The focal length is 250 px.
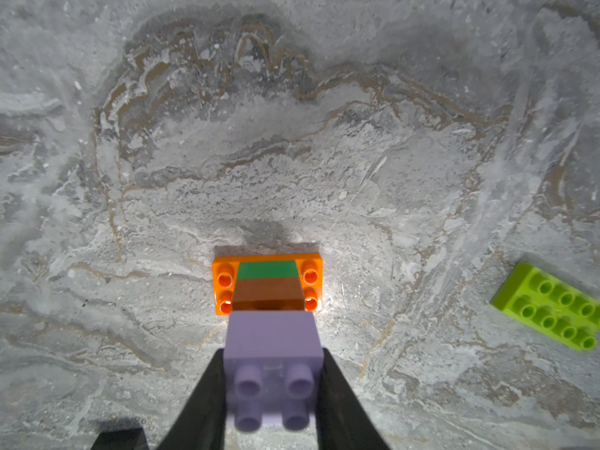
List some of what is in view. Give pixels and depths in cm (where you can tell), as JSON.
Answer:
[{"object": "green square", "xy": [268, 270]}, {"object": "orange brick", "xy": [225, 281], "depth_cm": 14.0}, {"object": "lilac brick", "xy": [273, 339], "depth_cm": 8.3}, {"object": "lime brick", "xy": [552, 312], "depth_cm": 17.4}]

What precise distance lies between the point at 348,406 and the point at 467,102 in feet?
0.505

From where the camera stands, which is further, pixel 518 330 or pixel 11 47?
pixel 518 330

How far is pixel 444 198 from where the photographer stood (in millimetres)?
158

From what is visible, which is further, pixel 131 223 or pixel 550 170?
pixel 550 170

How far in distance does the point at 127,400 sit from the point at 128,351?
0.036 m

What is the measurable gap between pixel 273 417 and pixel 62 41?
0.599ft

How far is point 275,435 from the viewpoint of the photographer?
0.182 m

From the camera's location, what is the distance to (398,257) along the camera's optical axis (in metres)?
0.163

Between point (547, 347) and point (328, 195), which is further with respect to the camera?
point (547, 347)

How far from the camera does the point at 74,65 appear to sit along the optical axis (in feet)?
0.376

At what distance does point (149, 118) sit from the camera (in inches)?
4.92

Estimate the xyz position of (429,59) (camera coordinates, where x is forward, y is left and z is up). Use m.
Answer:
(0.139, -0.067, 0.082)

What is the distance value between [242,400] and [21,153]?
16.3 centimetres

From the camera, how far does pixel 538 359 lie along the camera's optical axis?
0.643ft

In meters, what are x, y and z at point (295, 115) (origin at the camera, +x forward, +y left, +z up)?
(0.135, 0.003, 0.055)

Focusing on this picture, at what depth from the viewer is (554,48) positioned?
0.482 feet

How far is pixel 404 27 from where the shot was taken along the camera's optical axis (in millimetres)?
134
